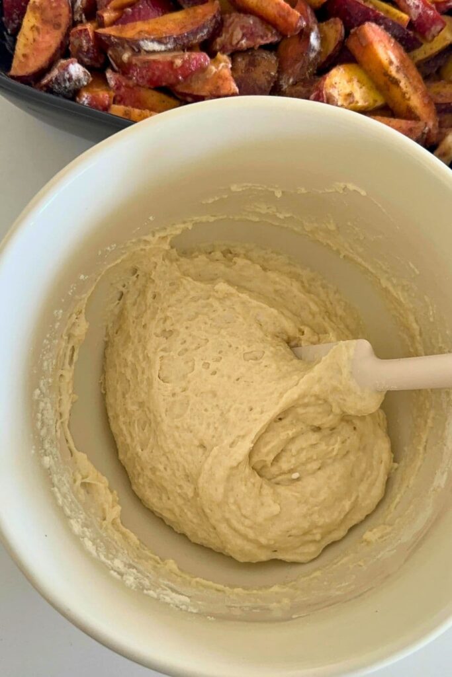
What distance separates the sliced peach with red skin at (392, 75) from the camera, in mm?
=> 434 mm.
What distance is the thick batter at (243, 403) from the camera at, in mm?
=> 404 mm.
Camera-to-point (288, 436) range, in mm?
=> 411 mm.
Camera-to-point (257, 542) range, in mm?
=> 399 mm.
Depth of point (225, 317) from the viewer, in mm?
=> 423 mm.
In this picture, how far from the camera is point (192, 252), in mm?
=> 437 mm.
